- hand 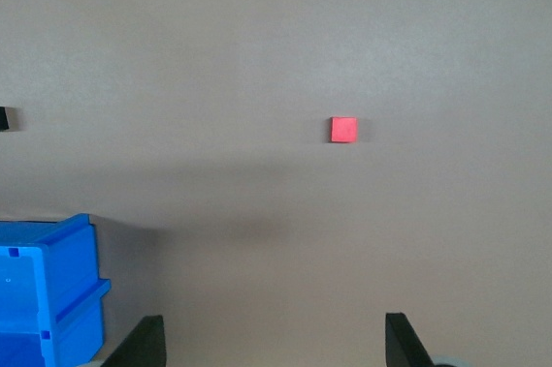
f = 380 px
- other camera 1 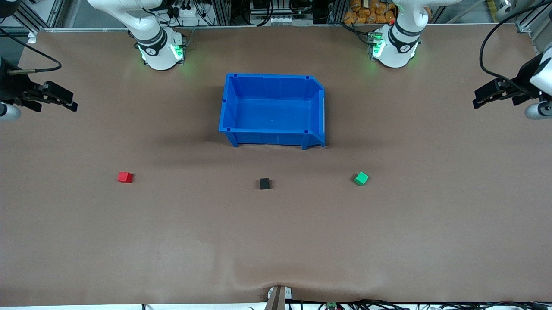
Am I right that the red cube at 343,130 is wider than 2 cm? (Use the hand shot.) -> Yes.
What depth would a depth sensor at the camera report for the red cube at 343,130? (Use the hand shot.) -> 55.1 cm.
